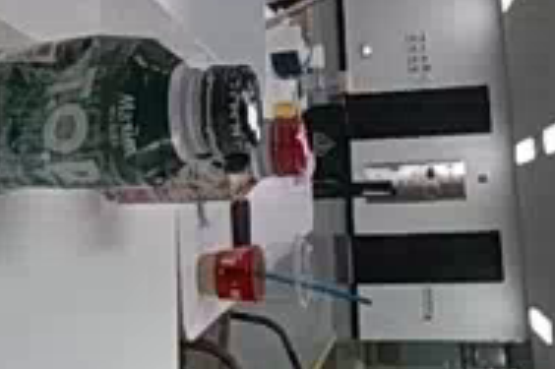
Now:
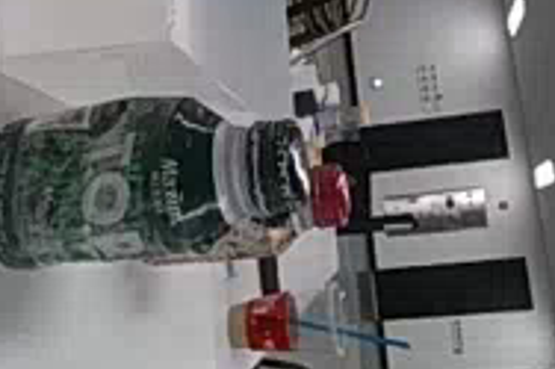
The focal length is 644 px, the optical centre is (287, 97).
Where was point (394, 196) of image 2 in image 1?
[375, 164]
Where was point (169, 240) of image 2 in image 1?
[125, 172]
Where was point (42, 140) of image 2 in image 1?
[9, 71]
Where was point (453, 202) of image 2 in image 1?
[433, 173]
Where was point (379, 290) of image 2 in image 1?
[355, 255]
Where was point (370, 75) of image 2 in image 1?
[360, 42]
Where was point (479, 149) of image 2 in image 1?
[463, 122]
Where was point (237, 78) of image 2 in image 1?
[212, 30]
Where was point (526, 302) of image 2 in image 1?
[498, 274]
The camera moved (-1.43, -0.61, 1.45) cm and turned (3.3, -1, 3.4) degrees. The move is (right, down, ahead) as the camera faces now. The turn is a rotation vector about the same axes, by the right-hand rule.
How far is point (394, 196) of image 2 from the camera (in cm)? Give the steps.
Match in image 1: (375, 164)
Lens distortion: small
Corrected for the turn = (375, 164) rotated by (-3.3, 1, -3.4) degrees = (392, 196)
Parallax in x = 392 - 394 = -2 px, too small to triangulate
Estimated depth ≈ 903.1 cm
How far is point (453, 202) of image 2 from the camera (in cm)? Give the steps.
Match in image 1: (433, 173)
Lens distortion: small
Corrected for the turn = (433, 173) rotated by (-3.3, 1, -3.4) degrees = (452, 202)
Parallax in x = 452 - 453 = -1 px, too small to triangulate
Estimated depth ≈ 887.8 cm
